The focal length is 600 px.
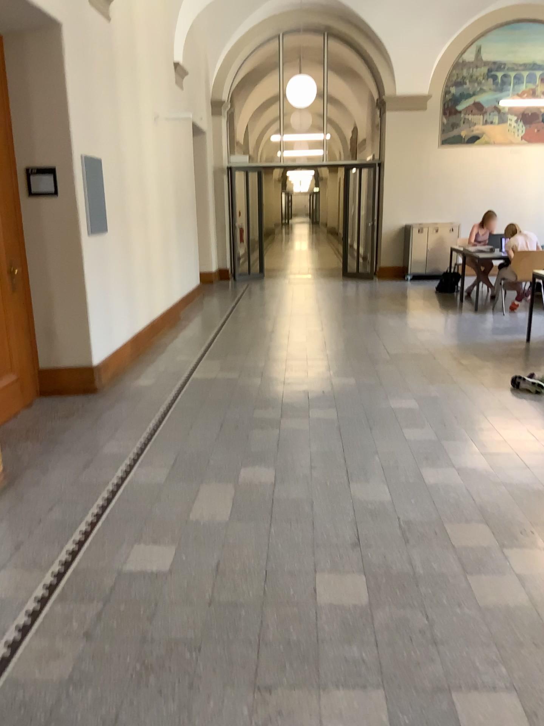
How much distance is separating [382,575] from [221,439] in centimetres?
167

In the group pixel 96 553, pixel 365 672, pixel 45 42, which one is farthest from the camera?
pixel 45 42

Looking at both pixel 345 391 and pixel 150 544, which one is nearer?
pixel 150 544

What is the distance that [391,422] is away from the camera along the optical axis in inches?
161

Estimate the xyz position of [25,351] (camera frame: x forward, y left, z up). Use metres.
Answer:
(4.49, 1.82, 0.02)

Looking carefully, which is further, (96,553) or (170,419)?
(170,419)

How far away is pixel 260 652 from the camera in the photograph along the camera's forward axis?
202cm

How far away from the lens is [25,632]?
2131 millimetres

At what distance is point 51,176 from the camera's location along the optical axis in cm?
445

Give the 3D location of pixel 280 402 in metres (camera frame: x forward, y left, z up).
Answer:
(4.53, -0.07, -0.36)

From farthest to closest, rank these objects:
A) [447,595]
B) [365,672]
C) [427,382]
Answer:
[427,382]
[447,595]
[365,672]

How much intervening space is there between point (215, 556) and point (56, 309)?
2798 millimetres

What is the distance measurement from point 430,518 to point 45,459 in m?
2.24

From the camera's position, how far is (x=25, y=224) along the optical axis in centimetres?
450

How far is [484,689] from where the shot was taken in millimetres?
1854

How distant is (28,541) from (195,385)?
2.33 m

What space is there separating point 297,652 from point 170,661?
42cm

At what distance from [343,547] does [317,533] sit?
158mm

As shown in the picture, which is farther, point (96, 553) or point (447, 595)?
point (96, 553)

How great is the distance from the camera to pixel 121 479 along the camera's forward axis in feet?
10.9

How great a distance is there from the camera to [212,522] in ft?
9.39

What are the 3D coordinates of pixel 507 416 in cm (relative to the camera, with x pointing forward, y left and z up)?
(415, -163, -43)

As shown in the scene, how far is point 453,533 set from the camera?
2.72 m
